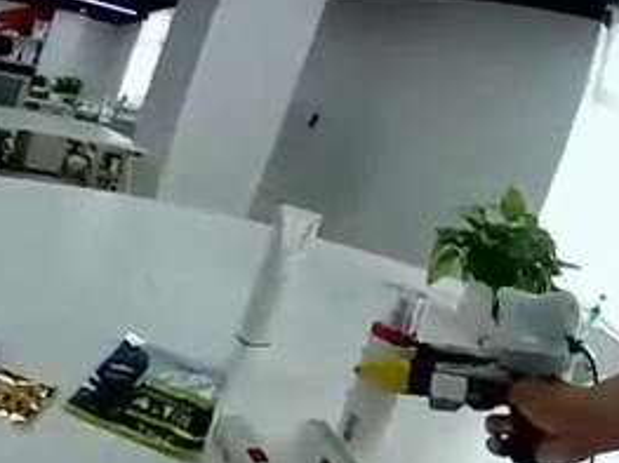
Q1. Work out how far the point at x=405, y=144 is from the camera's viewpoint. [m] No need to be exact. Number only.
A1. 3.3

Q2. distance the point at x=394, y=128 and the point at x=38, y=302
[m] No need to be exact. Number only.
A2. 3.1

Q3. For my depth test, please say which of the point at x=516, y=412 and the point at x=38, y=302 is the farther object.
A3. point at x=38, y=302

Q4. Which is closer to the camera if you compare the point at x=413, y=29 and the point at x=125, y=259?
A4. point at x=125, y=259

Q5. dist the point at x=516, y=412 to the point at x=427, y=1 (m)? No need to be exact. Number only.
A5. 3.6

Q6. Please compute the straight-line distance between the point at x=413, y=29 and the point at x=405, y=144. [m] No need to be exact. Number only.
A6. 0.9

